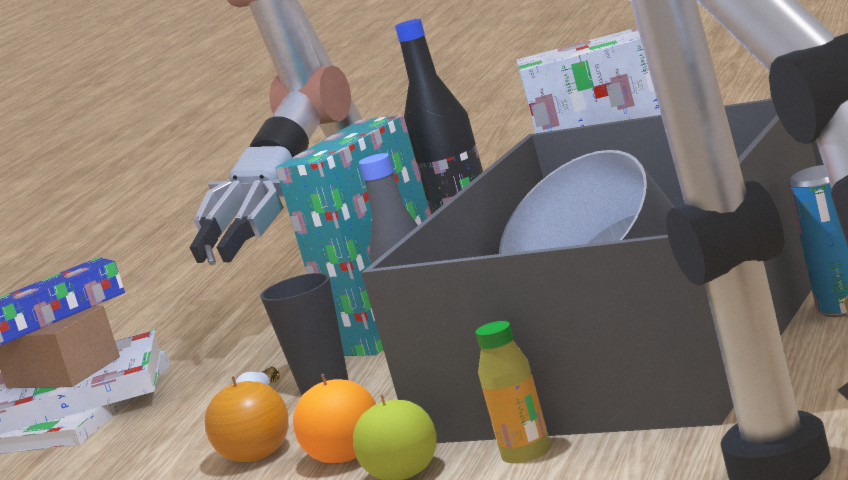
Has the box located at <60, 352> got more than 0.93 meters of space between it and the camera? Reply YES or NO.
YES.
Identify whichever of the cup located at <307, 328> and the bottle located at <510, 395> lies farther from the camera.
The farther one is the cup.
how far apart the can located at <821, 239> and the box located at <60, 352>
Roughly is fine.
Roughly 0.8 meters.
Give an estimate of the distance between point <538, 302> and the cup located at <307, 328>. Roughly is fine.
They're about 0.3 meters apart.
